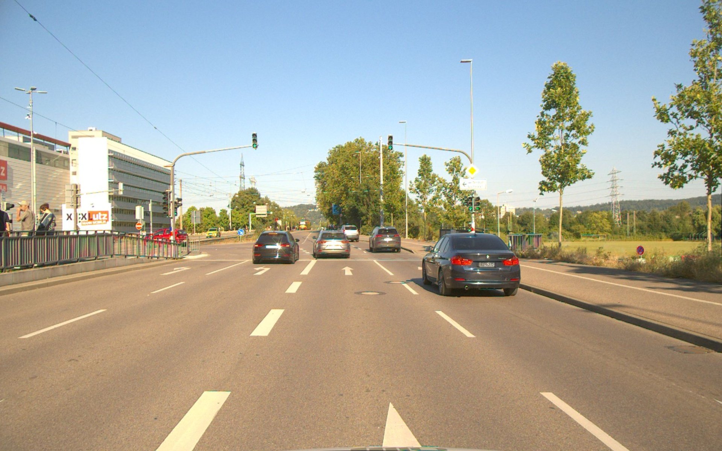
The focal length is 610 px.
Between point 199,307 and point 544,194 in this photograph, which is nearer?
point 199,307

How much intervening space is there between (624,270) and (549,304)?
7037 millimetres

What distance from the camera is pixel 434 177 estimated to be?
61881mm

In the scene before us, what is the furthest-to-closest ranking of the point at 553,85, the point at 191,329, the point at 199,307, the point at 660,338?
the point at 553,85 > the point at 199,307 > the point at 191,329 > the point at 660,338

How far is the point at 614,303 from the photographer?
11.7m

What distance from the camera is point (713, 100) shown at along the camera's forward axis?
17.1 metres

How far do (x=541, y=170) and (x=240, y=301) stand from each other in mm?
19605

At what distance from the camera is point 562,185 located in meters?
28.5

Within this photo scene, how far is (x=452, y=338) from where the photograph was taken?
8535 mm

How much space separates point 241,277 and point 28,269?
597 centimetres

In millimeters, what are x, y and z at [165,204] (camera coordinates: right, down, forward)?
(-11269, -943, 34004)

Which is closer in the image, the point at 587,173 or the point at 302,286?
the point at 302,286

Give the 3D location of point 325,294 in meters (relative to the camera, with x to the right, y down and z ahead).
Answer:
(-0.97, 1.64, 14.30)

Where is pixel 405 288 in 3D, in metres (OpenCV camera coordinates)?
(1.03, 1.65, 15.90)

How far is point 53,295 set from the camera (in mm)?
14215

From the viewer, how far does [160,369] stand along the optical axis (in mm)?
6606

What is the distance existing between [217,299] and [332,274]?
7747mm

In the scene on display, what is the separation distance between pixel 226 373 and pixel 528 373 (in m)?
3.31

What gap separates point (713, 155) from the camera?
17.2 metres

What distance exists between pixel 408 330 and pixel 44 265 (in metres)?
12.0

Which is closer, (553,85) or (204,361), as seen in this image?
(204,361)

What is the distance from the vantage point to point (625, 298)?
40.3 ft

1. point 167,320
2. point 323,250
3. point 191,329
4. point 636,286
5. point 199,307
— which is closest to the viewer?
point 191,329
